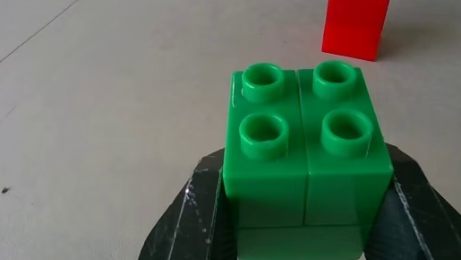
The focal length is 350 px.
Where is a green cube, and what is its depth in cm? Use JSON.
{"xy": [265, 168], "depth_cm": 6.9}
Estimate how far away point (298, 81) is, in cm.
8.2
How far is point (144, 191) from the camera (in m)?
0.141
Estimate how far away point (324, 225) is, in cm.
7.9
